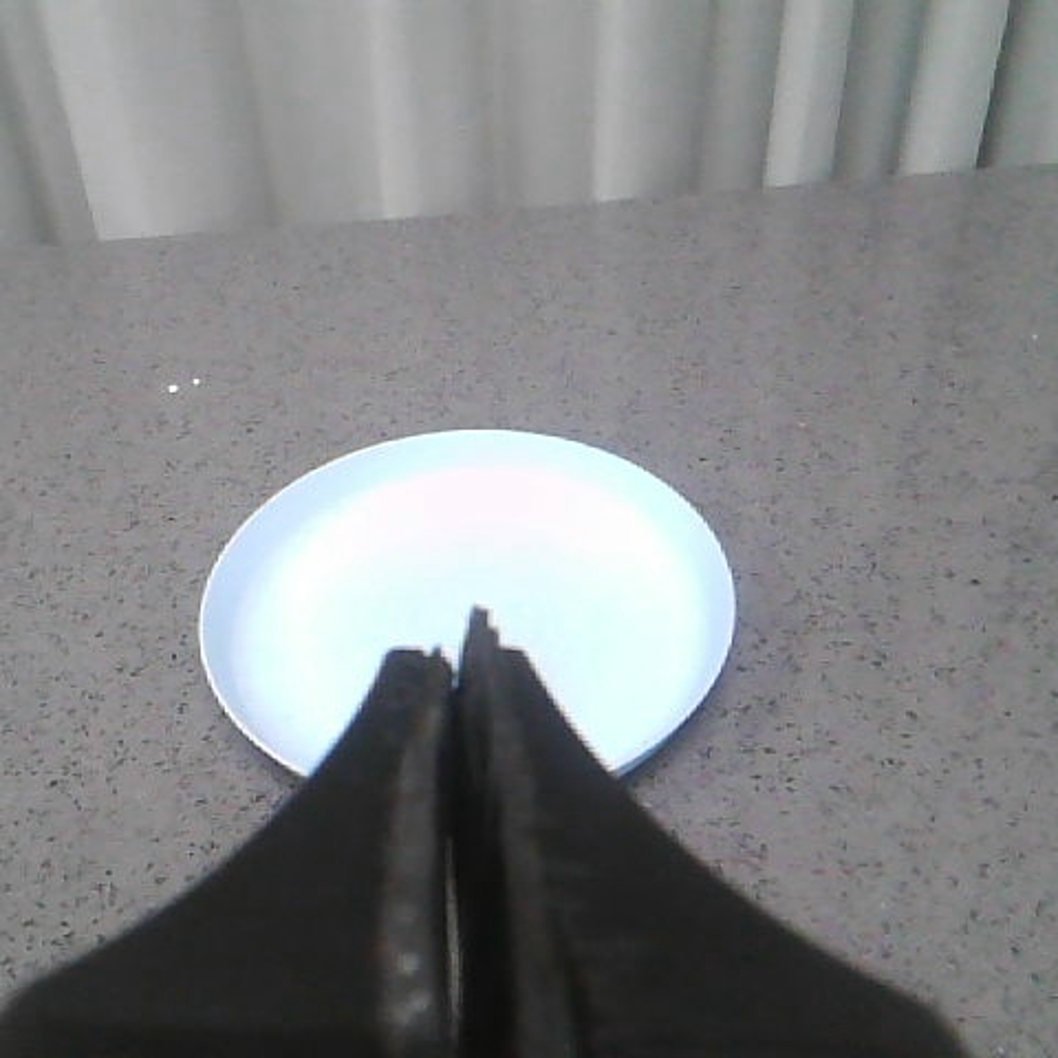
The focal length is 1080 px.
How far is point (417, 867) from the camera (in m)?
0.075
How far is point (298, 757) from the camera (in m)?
0.336
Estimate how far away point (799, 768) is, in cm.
33.4
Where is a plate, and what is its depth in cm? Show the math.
Pixel: (594, 563)
Endpoints: (203, 602), (732, 599)
Size in pixels = √((732 - 203)² + (602 - 599)²) = 529 px
Physical size ≈ 18.5 cm
Distance from the camera = focal length · physical size / size in pixels = 1080 · 18.5 / 529 = 37.8 cm
